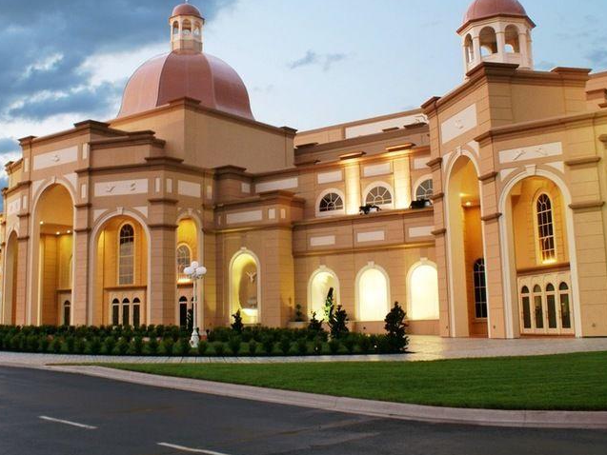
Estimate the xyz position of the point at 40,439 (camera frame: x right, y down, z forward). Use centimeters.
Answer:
(-358, 289, 950)

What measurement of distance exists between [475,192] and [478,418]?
23741 mm

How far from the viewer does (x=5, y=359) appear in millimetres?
22890

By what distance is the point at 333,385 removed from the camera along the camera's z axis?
1444 cm

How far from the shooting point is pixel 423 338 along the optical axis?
3201cm

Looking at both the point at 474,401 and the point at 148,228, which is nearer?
the point at 474,401

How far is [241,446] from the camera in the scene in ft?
29.7

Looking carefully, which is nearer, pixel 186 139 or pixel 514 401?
pixel 514 401

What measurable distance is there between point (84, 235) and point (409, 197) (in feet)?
61.7

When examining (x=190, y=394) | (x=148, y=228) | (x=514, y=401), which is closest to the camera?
(x=514, y=401)

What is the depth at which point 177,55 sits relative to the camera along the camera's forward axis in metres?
48.5

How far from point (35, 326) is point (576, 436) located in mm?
32382

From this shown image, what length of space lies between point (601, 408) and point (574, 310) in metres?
17.1

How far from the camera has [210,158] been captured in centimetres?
4447

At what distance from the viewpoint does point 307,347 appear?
23.2 m

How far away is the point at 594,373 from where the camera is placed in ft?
49.7

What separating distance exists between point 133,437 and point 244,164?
3818cm

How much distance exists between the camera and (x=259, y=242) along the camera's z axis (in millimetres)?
40821

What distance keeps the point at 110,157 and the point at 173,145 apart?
13.7ft

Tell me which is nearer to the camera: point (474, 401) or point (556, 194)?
point (474, 401)

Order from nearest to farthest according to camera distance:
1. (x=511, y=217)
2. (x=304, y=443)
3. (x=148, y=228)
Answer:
1. (x=304, y=443)
2. (x=511, y=217)
3. (x=148, y=228)

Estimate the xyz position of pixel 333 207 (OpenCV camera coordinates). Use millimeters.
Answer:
(1825, -1250, 43296)

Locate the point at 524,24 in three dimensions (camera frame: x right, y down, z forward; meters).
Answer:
(10.19, -9.41, 33.39)
